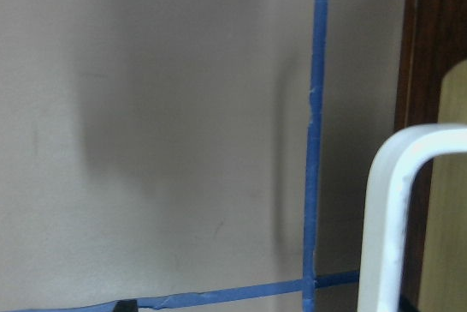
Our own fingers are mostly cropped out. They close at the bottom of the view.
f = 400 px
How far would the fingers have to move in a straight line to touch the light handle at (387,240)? 5.7 centimetres.
